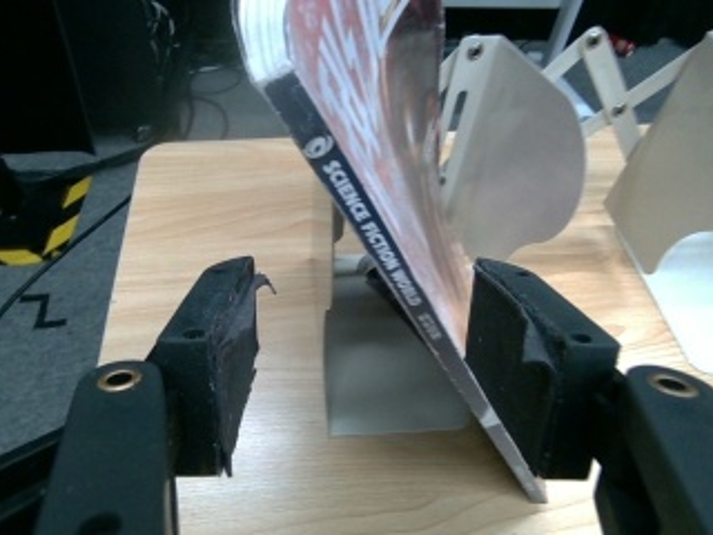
In camera coordinates, the surface at [306, 119] has a depth of 3 inches.
From the viewpoint of this photo, the surface at [99, 315] is 41 inches away.
The camera is separated from the surface at [497, 201] by 12 inches.
Measured from the camera, the surface at [377, 446] is 11 inches away.
